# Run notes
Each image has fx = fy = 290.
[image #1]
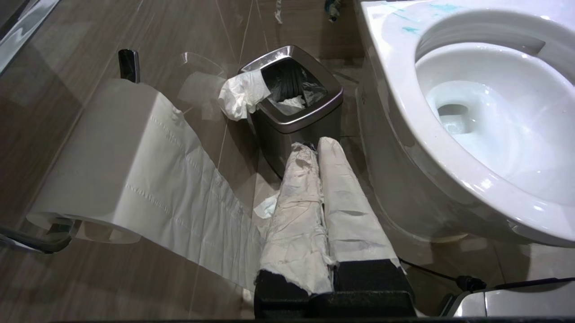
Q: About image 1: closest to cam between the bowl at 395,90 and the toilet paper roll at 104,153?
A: the toilet paper roll
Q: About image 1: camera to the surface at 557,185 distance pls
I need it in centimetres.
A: 47.0 cm
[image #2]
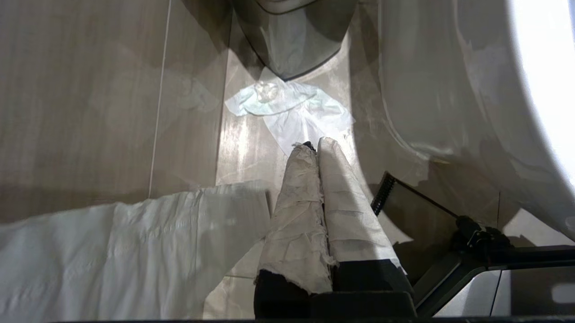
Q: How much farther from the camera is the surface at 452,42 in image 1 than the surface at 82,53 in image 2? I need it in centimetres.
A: 35.6 cm
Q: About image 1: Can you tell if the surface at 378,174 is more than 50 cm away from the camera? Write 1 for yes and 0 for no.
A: 1
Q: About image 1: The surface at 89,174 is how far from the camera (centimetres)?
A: 17.9 cm
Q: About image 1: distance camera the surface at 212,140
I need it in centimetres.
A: 58.8 cm
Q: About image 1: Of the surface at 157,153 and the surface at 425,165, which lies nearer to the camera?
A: the surface at 157,153
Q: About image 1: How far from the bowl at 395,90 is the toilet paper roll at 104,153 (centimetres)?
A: 41.4 cm
